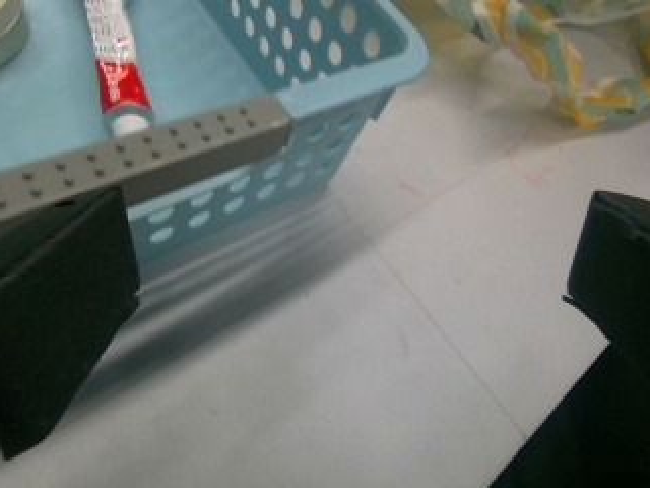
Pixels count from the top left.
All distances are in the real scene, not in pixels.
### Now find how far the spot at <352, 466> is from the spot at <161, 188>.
approx 4.7 inches

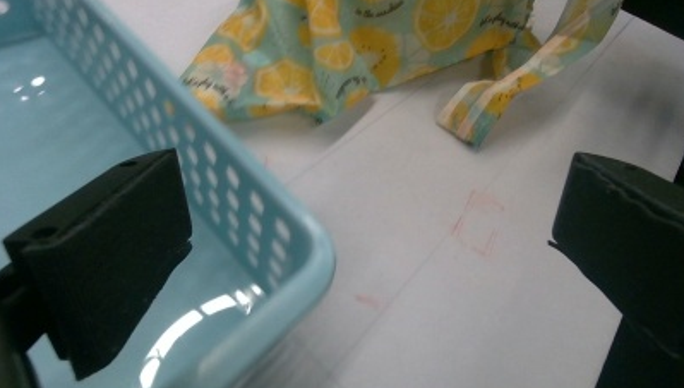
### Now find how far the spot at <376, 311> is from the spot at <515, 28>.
approx 10.1 inches

